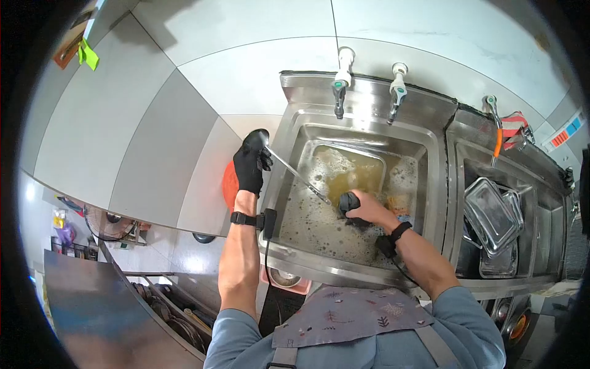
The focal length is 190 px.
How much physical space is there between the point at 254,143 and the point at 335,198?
0.342 metres

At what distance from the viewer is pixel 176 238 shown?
71.63 inches

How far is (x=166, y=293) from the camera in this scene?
123.1cm

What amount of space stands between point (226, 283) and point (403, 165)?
66.3cm

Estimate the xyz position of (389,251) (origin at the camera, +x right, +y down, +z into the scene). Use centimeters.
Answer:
(21.8, 16.2, 45.2)

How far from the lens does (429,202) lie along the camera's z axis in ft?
1.558

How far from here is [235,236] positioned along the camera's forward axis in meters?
0.369

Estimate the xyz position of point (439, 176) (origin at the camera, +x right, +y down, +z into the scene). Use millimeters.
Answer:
(410, -45, 485)

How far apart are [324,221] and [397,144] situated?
397 millimetres

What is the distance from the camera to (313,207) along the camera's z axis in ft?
2.158

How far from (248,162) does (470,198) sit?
2.524ft

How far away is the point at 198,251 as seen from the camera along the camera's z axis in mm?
1741

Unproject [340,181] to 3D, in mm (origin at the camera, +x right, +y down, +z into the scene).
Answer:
(117, -32, 663)

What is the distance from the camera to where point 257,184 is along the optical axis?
1.423 feet

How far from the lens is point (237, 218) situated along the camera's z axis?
386 mm

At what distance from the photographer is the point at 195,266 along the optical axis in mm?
1651

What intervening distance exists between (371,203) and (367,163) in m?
0.205
